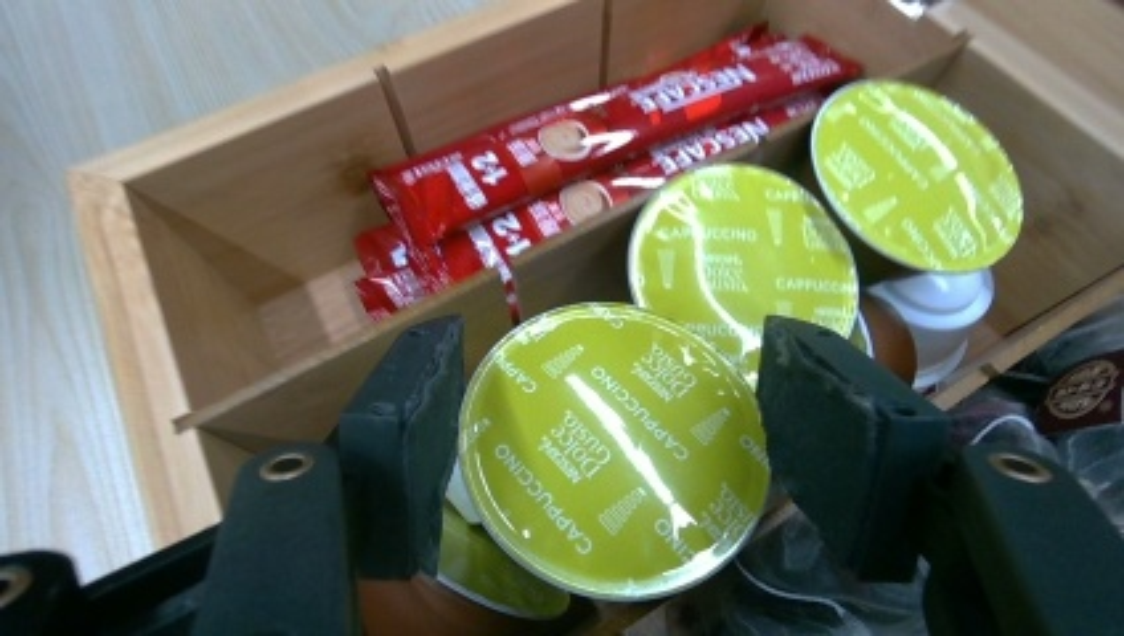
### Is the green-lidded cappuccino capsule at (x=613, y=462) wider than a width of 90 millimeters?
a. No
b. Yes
a. No

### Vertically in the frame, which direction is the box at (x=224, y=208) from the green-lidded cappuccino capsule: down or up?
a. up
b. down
a. up

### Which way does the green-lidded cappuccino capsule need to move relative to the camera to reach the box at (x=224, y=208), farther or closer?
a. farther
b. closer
a. farther

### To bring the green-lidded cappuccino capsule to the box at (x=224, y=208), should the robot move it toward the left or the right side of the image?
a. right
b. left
b. left

